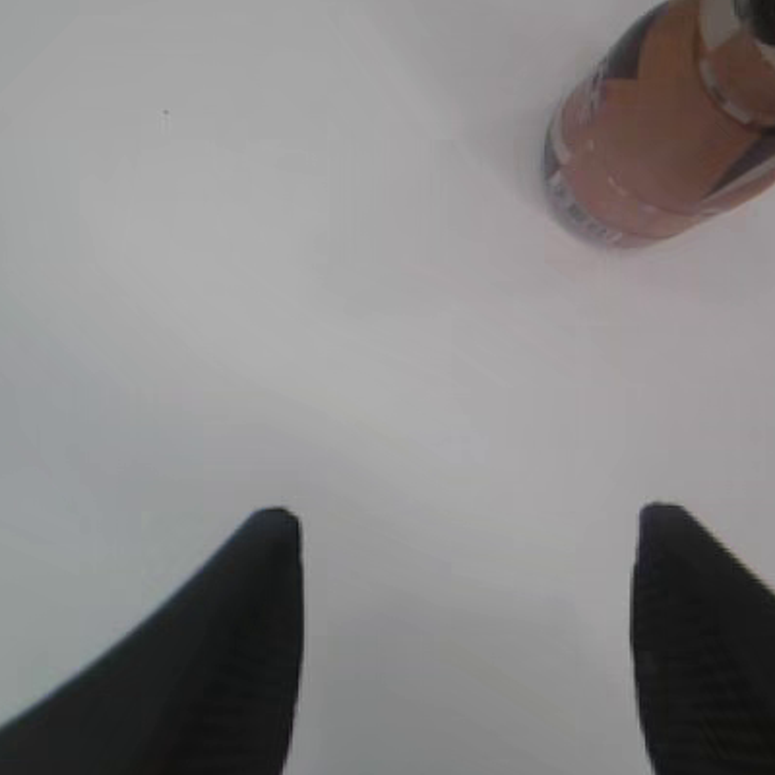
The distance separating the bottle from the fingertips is 13.7 centimeters.
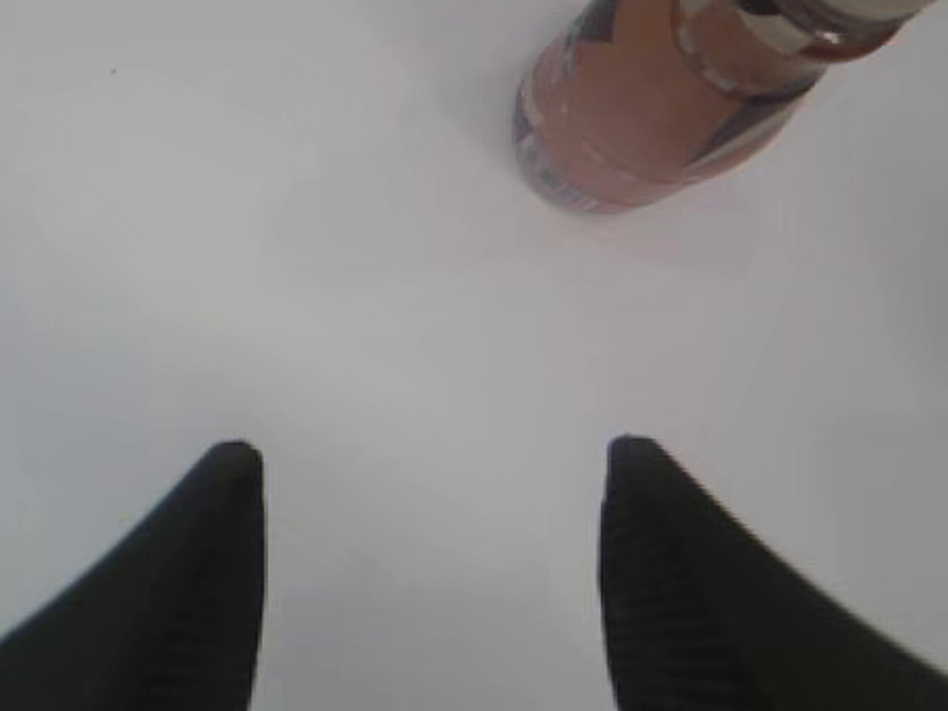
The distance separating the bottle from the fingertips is 13.1 centimeters.
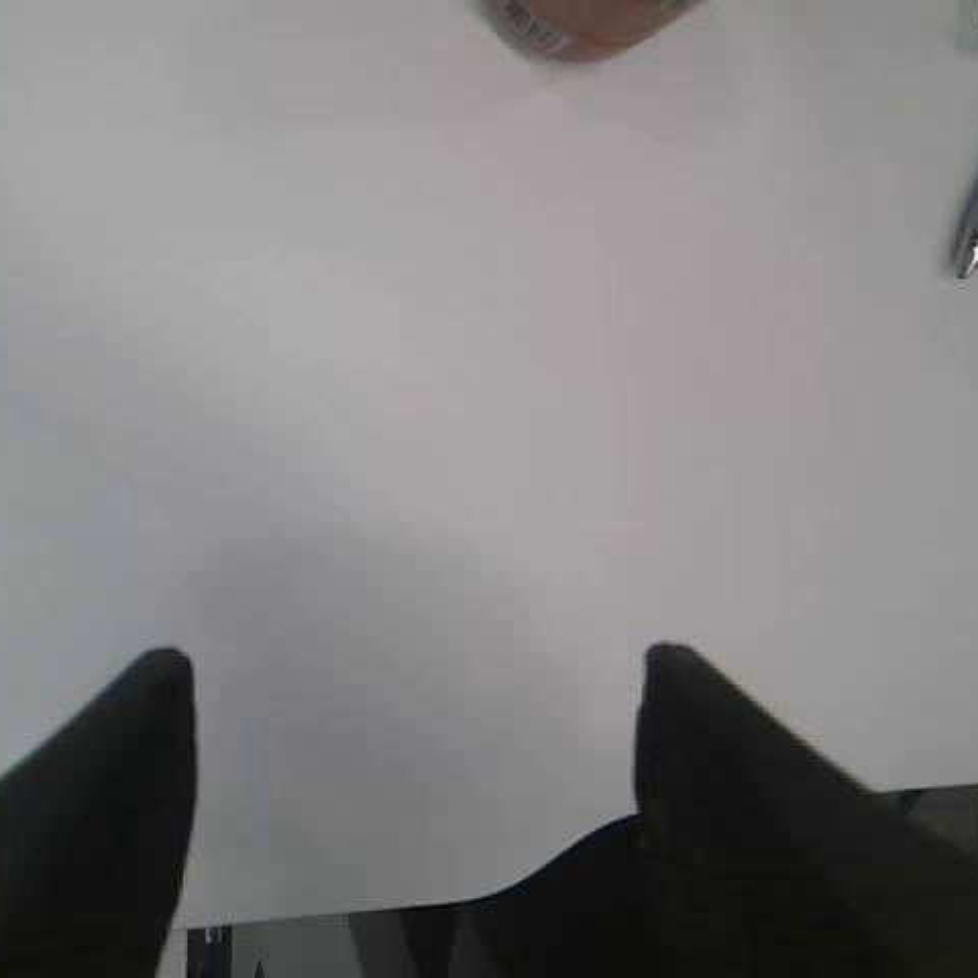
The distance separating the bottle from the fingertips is 20.4 centimeters.
